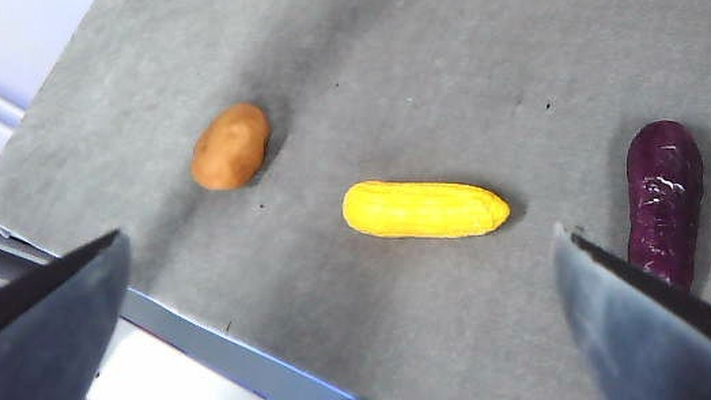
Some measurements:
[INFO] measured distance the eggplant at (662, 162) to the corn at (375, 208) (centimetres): 20.0
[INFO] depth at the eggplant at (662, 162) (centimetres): 38.0
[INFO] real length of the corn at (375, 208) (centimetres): 12.9
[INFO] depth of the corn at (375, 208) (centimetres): 47.3
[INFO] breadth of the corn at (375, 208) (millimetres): 39
